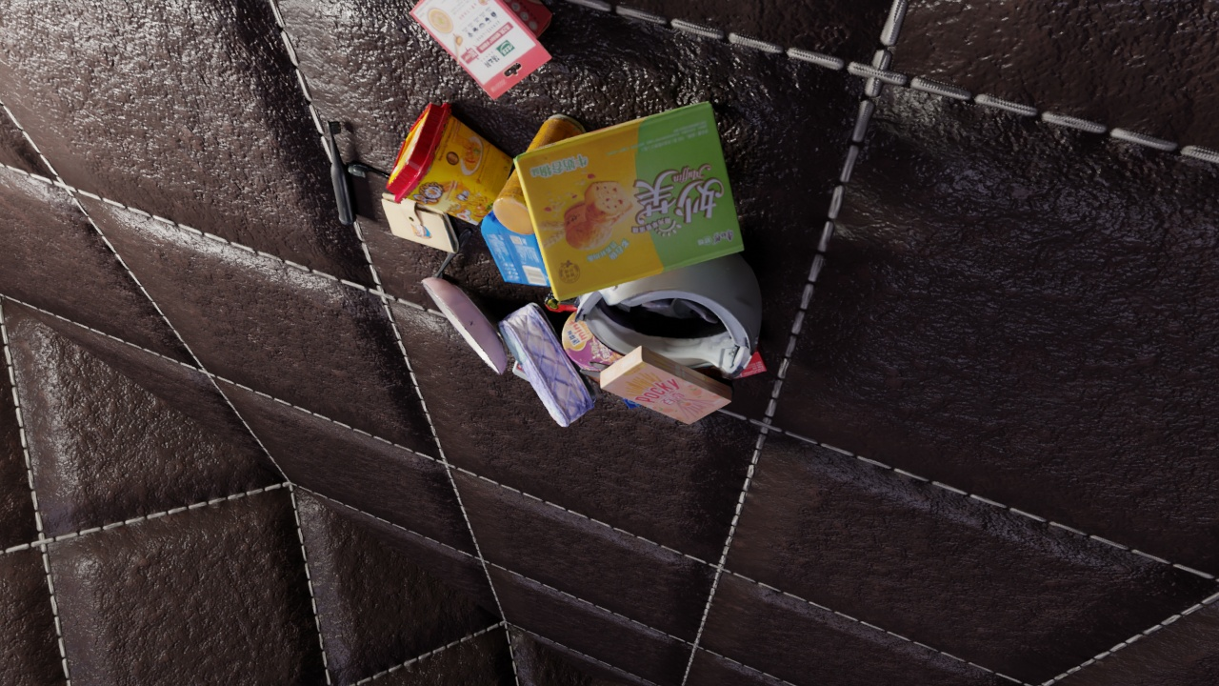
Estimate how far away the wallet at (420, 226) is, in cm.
129.6
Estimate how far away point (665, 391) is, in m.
1.18
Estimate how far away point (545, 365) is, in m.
1.32
